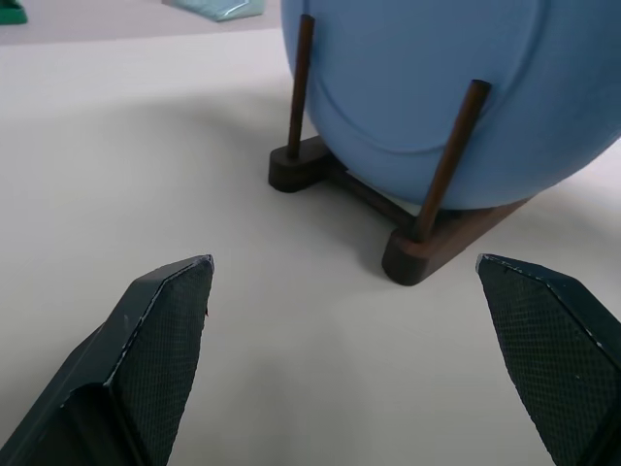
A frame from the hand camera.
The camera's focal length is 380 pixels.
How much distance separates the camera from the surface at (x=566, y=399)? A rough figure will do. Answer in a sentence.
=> The camera sees the surface at (x=566, y=399) at a depth of 3 inches.
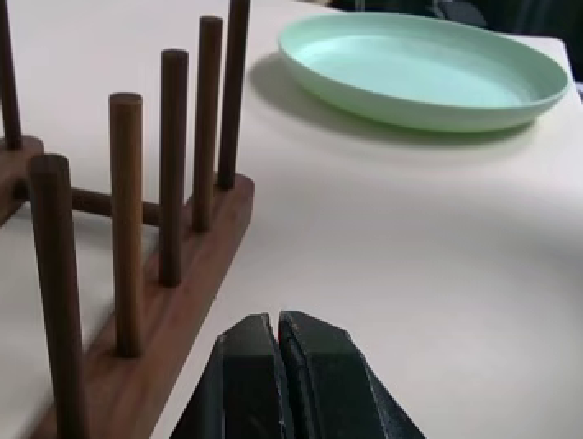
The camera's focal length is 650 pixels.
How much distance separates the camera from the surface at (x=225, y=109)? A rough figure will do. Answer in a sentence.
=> The camera sees the surface at (x=225, y=109) at a depth of 11 inches.
